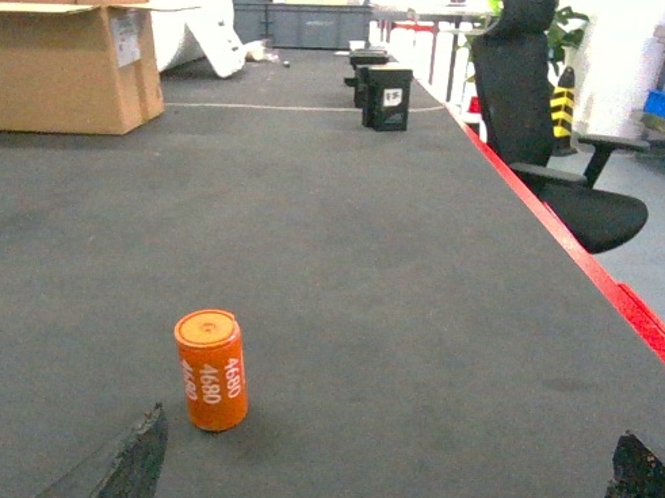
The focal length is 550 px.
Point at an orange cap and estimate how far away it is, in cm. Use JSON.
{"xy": [211, 371], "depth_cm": 37.2}
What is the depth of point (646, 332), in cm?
54.3
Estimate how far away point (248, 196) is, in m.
0.86
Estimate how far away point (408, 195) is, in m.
0.88
